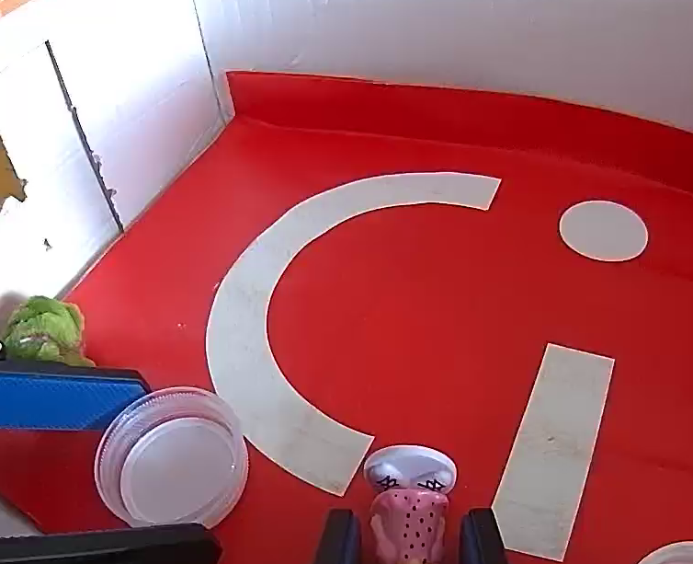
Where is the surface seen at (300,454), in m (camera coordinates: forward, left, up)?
(0.143, 0.013, -0.045)

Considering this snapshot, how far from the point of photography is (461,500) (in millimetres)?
127

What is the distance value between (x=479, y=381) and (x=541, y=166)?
108 mm

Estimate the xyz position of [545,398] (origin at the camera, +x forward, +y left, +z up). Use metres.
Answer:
(0.145, -0.054, -0.031)

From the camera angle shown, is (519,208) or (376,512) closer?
(376,512)

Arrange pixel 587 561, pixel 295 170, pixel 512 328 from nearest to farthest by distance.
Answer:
pixel 587 561 → pixel 512 328 → pixel 295 170

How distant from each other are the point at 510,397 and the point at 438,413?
0.067 ft

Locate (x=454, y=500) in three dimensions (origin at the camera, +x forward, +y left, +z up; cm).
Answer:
(12.7, -2.6, -5.2)

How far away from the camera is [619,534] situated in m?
0.114

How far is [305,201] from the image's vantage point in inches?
8.67

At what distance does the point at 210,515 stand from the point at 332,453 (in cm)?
3.6

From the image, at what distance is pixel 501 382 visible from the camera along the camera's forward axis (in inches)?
5.93

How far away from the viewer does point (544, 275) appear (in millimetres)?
176

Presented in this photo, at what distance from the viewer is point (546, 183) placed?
0.683ft

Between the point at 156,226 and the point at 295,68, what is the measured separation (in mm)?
95

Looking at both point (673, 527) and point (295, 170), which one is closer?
point (673, 527)

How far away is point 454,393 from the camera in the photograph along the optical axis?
150mm

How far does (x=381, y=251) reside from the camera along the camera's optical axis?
7.61 inches

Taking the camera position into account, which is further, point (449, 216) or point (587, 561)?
point (449, 216)

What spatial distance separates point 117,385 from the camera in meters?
0.153

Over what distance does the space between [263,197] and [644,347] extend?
6.01 inches

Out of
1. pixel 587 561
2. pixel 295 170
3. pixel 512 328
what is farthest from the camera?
pixel 295 170

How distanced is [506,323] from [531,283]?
0.019 metres
